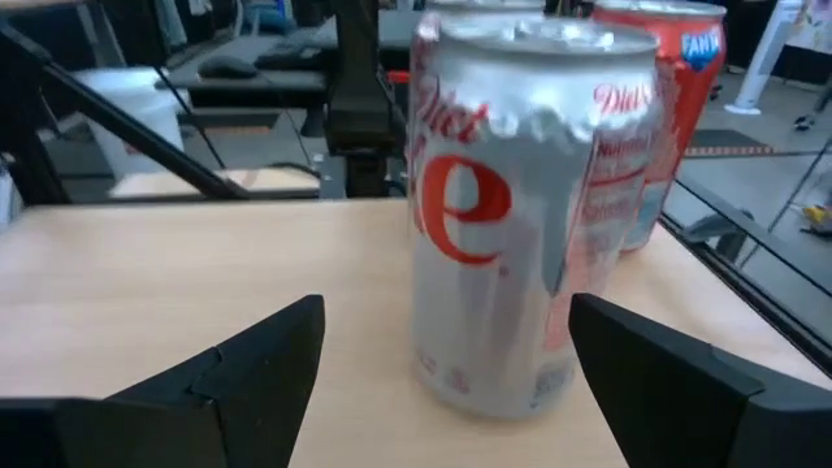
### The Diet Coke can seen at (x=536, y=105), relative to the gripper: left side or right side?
right

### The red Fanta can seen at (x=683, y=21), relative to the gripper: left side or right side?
right

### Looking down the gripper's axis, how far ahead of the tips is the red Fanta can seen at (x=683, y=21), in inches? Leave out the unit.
3.7

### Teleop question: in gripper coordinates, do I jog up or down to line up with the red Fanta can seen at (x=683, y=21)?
up

